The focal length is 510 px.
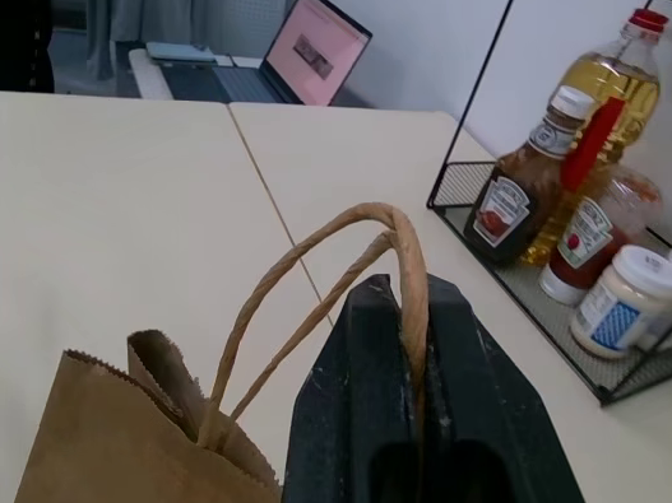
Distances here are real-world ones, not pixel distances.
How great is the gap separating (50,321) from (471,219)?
0.42 m

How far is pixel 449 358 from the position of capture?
66mm

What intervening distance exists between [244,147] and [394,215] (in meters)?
0.57

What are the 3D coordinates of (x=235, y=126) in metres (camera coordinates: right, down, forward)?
(-0.133, -0.166, 0.665)

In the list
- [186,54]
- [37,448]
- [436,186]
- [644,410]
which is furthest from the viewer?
[186,54]

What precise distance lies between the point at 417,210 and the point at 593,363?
0.25 metres

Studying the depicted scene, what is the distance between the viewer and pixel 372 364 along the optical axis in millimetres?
66

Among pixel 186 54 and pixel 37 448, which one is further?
pixel 186 54

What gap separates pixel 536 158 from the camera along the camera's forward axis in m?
0.50

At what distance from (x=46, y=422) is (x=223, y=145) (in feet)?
1.61

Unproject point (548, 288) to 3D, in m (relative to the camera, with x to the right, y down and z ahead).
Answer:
(0.228, 0.040, 0.532)

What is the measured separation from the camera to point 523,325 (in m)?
0.49

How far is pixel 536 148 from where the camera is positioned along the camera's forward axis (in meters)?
0.50

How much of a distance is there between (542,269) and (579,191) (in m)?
0.10

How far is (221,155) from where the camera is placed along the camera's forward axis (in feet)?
1.97

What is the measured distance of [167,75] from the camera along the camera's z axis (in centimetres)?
110.9

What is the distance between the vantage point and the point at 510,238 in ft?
1.72

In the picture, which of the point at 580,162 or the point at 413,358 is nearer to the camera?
the point at 413,358

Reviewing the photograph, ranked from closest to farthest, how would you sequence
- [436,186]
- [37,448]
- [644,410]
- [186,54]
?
1. [37,448]
2. [644,410]
3. [436,186]
4. [186,54]

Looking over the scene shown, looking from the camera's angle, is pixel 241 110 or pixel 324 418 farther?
pixel 241 110

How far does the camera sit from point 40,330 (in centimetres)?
35.8

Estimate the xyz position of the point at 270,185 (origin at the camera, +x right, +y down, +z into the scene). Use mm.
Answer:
(-73, -76, 575)

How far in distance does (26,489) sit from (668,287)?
46.8 cm
